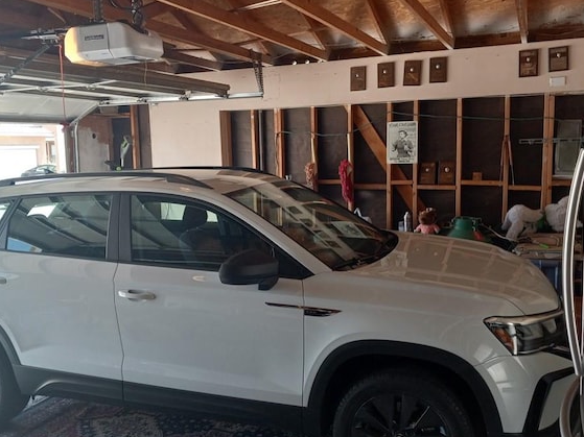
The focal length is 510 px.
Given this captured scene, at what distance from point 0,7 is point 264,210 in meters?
3.46

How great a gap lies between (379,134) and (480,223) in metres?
1.73

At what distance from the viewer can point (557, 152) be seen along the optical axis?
5838 mm

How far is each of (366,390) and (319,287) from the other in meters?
0.51

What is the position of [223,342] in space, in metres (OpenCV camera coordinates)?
(-0.34, 0.61, 2.50)

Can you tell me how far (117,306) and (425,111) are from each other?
16.1 ft

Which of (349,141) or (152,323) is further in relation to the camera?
(349,141)

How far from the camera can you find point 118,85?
523cm

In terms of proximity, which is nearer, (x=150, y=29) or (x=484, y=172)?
(x=150, y=29)

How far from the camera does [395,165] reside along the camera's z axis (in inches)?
262

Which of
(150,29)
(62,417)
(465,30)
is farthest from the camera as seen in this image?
(465,30)

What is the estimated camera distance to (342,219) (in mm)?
3197

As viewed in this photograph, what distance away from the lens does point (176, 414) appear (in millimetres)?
2707

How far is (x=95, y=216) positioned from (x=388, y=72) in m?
4.55

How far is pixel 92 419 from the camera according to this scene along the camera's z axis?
3234 millimetres

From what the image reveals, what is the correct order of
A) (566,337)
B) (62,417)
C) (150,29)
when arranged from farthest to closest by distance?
(150,29) > (62,417) > (566,337)

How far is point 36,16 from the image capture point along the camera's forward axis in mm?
4772

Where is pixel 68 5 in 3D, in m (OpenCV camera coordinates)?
(-1.73, -1.65, 3.91)

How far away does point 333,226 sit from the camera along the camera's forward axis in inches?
118

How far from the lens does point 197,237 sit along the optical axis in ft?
8.98

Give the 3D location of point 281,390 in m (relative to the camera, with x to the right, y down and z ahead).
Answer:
(-0.05, 0.82, 2.44)

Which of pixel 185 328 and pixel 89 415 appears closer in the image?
pixel 185 328

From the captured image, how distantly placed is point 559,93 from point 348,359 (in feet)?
15.8
